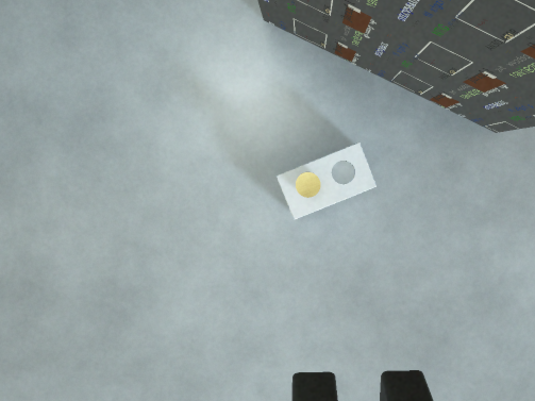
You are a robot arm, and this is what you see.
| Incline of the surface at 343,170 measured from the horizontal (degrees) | 0° |
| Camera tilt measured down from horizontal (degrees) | 84° |
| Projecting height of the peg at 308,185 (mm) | 21 mm |
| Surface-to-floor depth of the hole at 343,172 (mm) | 8 mm |
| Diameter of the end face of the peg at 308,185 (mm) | 17 mm |
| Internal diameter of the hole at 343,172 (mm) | 17 mm |
